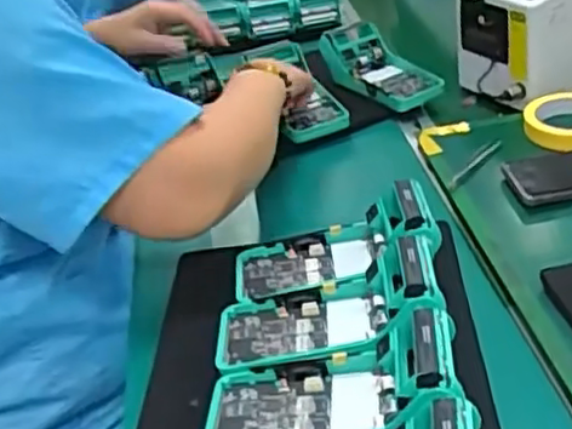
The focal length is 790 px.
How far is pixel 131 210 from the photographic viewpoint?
65.5 cm

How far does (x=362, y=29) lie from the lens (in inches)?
41.02

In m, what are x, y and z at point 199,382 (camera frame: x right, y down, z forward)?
(-0.061, 0.122, 0.600)

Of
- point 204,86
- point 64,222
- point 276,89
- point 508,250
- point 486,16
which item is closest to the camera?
point 64,222

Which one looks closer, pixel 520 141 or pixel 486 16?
pixel 520 141

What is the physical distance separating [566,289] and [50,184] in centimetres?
40.3

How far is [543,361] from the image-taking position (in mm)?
557

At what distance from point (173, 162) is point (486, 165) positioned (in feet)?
1.09

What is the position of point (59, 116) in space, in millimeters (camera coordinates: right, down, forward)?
(-167, -75, 622)

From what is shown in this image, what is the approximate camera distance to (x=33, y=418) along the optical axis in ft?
2.57

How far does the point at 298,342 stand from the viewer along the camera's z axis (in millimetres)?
614

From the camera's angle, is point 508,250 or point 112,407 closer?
point 508,250

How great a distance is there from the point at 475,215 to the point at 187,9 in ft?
1.44

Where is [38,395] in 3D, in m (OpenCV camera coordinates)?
(-0.225, 0.166, 0.781)

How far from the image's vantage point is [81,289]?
780 mm

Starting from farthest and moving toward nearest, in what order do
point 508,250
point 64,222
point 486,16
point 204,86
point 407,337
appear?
point 204,86, point 486,16, point 508,250, point 64,222, point 407,337

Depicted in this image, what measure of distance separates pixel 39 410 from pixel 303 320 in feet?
1.00

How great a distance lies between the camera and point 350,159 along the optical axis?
895mm

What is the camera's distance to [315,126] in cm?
92.8

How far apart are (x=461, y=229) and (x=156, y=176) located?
0.942 feet

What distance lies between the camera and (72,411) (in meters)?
0.80

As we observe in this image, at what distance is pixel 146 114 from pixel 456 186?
12.24 inches

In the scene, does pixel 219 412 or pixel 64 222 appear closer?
pixel 219 412
